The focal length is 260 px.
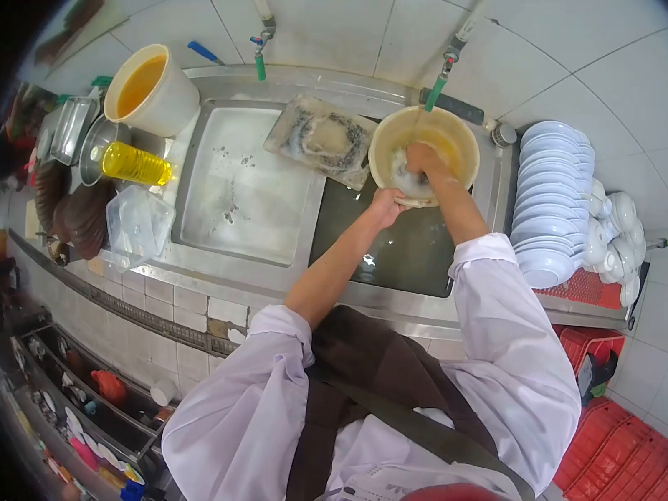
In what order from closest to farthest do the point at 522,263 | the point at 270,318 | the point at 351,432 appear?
the point at 351,432 < the point at 270,318 < the point at 522,263

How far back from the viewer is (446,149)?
61.7 centimetres

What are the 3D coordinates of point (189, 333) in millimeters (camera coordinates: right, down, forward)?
(-1136, 618, 1680)

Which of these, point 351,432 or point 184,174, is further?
point 184,174

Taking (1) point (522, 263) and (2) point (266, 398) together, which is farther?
(1) point (522, 263)

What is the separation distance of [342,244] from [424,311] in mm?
344

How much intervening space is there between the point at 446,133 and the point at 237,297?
2.327ft

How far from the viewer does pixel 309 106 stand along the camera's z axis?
2.032 ft

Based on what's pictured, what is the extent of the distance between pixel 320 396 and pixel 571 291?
100.9 cm

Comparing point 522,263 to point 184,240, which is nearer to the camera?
point 522,263

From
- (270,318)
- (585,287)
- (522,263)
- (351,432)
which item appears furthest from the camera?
(585,287)

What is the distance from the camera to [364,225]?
0.51m

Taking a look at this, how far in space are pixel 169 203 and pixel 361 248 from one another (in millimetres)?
600

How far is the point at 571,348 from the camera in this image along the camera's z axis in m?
0.85

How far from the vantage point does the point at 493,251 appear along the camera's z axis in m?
0.32

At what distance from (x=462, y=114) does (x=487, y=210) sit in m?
0.29

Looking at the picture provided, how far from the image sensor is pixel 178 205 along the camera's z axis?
26.73 inches

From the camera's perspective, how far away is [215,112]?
0.70 metres

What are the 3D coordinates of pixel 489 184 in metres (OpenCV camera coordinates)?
(0.459, -0.205, 0.651)

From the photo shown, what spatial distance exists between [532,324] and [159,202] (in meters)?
0.91

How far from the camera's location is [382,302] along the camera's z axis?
74.3cm

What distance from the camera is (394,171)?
0.66 m

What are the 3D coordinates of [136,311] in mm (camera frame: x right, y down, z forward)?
(-1705, 484, 1658)
